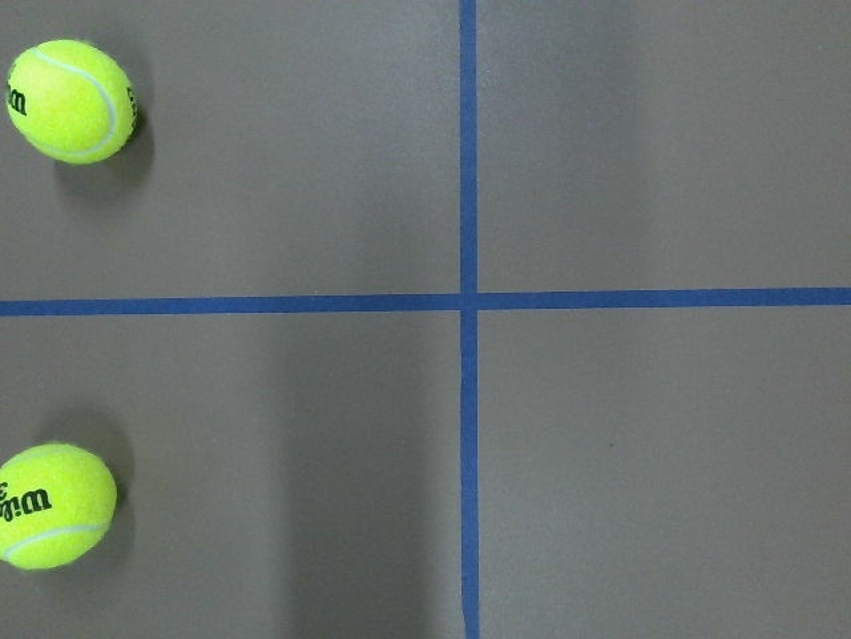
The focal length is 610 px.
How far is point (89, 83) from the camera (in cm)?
34.0
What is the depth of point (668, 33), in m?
0.367
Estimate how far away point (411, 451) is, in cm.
36.8
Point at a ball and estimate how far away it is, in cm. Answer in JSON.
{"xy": [57, 486], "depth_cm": 33.0}
